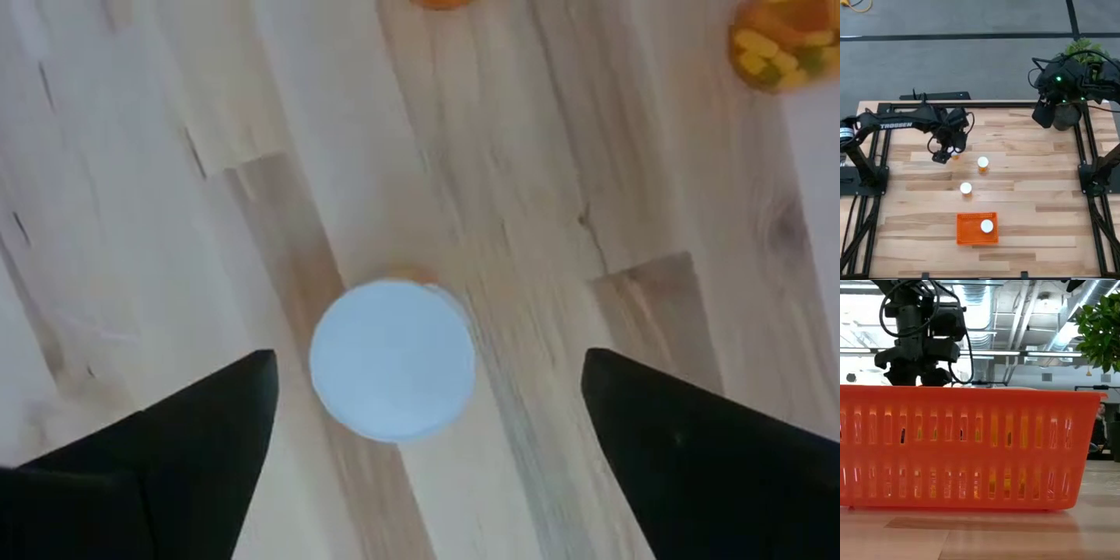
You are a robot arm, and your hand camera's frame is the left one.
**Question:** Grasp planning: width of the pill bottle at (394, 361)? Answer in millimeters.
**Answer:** 44 mm

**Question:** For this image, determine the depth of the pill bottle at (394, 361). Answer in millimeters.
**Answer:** 135 mm

